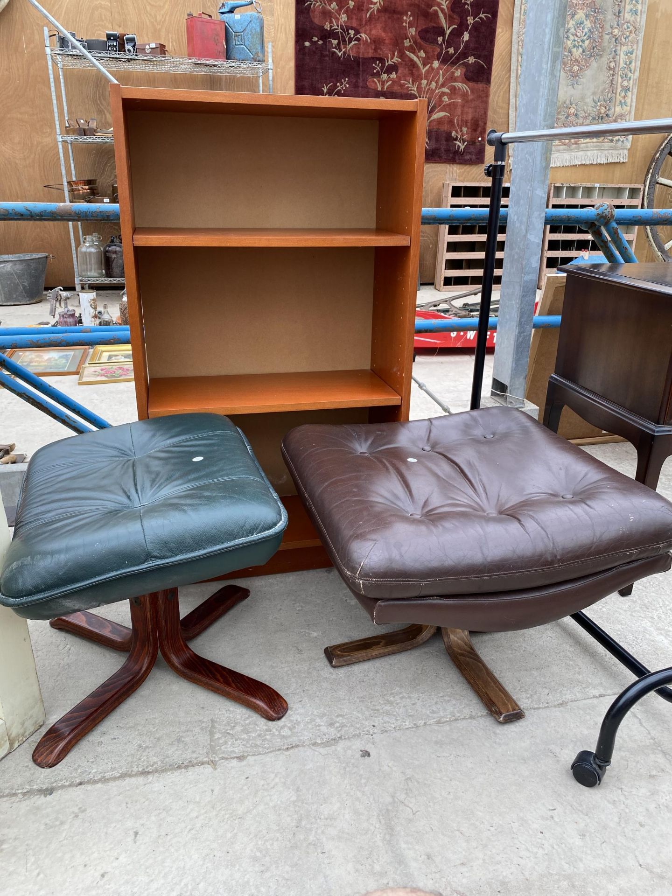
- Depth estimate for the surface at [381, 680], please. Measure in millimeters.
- 1806 millimeters.
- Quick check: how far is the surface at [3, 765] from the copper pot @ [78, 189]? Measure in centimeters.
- 386.9 centimeters.
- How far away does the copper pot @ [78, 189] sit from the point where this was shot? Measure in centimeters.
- 485.7 centimeters.
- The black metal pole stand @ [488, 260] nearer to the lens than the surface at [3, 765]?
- Nope.
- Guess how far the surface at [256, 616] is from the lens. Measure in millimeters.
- 1988 millimeters.
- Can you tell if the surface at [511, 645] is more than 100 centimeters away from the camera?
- Yep.
